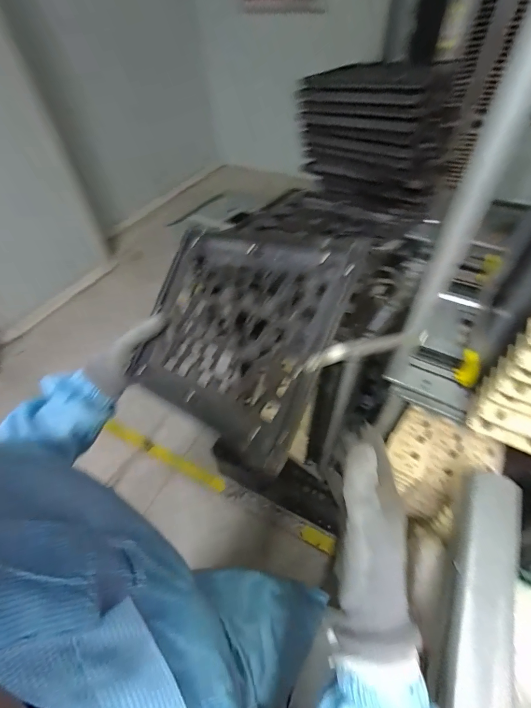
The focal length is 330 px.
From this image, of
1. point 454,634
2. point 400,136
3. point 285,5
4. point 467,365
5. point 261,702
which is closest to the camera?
point 454,634

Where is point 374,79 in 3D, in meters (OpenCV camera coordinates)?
(0.225, -0.565, 0.671)

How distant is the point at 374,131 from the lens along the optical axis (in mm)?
695

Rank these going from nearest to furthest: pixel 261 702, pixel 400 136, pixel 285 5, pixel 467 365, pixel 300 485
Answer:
1. pixel 261 702
2. pixel 467 365
3. pixel 400 136
4. pixel 300 485
5. pixel 285 5

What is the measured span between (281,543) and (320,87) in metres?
1.206

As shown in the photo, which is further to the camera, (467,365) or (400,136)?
(400,136)

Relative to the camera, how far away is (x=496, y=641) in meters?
0.301

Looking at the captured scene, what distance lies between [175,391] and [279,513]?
80.1cm

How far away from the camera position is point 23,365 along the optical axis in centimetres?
150.8

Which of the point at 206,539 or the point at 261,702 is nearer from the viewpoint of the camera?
the point at 261,702

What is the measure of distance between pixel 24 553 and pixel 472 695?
0.370 meters

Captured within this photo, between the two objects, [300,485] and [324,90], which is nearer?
[324,90]

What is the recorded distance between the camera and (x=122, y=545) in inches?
9.84

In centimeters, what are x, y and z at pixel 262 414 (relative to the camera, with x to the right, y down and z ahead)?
(-0.3, 6.1, 32.9)

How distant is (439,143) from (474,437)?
576 mm

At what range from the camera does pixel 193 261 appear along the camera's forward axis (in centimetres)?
45.5

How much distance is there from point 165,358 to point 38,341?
4.960ft

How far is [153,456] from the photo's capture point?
1162mm

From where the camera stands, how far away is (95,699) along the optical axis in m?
0.165

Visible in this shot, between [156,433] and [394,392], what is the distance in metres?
0.928

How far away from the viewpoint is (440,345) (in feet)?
1.856

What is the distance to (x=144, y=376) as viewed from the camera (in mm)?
438

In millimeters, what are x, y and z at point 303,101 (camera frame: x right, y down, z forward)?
(87, -570, 736)
